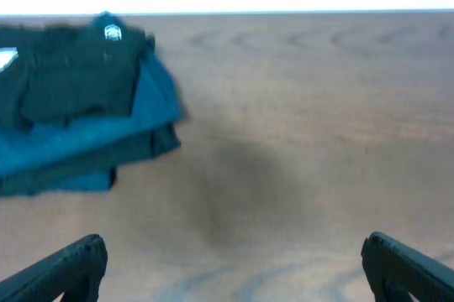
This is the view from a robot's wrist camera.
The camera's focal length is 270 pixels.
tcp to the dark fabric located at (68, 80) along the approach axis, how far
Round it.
Estimated 26 cm.
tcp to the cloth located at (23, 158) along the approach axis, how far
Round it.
Estimated 22 cm.
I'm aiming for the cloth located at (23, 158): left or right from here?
Left, judging by the image.
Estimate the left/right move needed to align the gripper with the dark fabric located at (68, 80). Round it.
20 cm left.
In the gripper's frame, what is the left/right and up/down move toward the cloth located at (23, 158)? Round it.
Go 25 cm left and 8 cm down.
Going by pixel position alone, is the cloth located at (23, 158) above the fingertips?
Yes.
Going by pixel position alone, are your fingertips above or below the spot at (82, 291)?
In the photo, the fingertips are above the spot at (82, 291).
